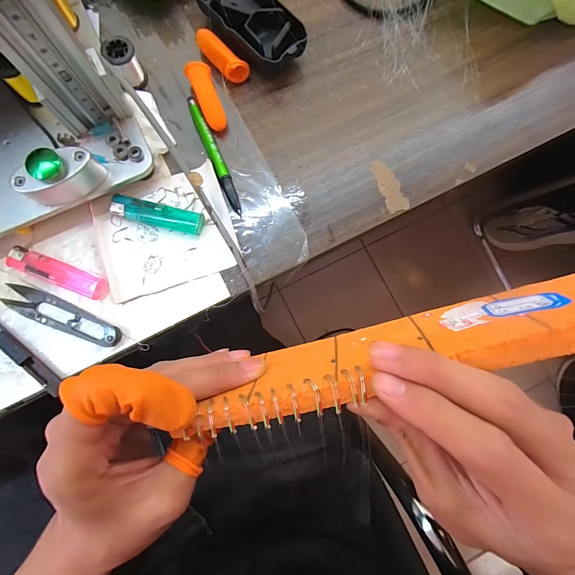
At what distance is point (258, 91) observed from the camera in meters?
0.293

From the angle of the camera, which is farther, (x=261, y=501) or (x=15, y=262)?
(x=261, y=501)

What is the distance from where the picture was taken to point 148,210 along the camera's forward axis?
263 millimetres

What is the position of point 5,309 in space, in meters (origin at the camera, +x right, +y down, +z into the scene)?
(-0.231, 0.018, 0.252)

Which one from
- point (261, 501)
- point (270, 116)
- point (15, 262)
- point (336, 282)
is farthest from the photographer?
point (336, 282)

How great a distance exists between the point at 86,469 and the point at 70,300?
0.173 metres

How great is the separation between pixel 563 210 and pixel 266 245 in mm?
982

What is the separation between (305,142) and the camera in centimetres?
28.8

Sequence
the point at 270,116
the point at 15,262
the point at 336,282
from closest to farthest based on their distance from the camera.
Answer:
the point at 15,262
the point at 270,116
the point at 336,282

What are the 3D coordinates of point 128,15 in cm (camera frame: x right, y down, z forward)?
(-15.3, -26.2, 29.7)

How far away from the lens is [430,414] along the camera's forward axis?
0.377 feet

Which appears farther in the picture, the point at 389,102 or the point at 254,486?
the point at 254,486

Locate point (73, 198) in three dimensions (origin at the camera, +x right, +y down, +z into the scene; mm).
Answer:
(-174, -72, 250)

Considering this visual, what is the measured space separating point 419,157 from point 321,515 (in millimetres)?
374

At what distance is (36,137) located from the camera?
252 mm

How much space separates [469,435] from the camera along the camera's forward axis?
0.110m

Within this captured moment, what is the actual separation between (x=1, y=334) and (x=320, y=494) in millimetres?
336

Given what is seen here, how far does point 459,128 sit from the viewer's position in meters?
0.295

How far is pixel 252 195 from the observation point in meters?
0.276

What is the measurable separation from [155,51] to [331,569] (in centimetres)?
52.2

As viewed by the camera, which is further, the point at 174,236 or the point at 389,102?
the point at 389,102

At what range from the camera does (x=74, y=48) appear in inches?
7.77

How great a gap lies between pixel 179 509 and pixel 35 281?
0.716 feet
